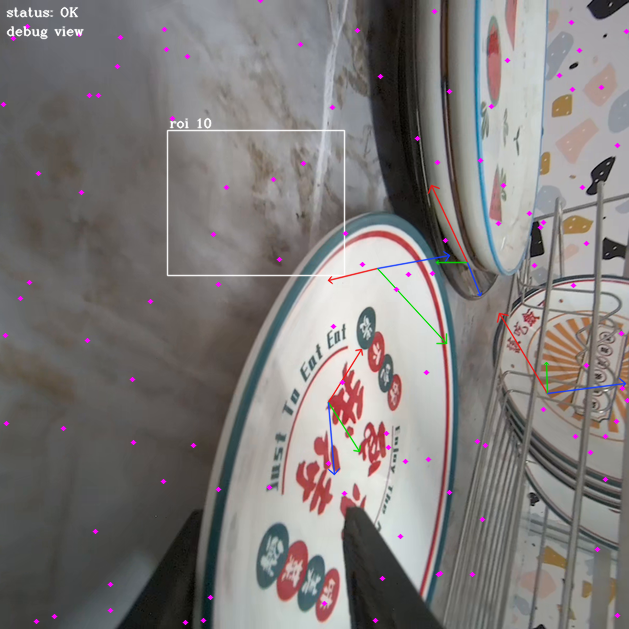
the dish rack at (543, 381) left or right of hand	right
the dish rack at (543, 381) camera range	30.8 centimeters
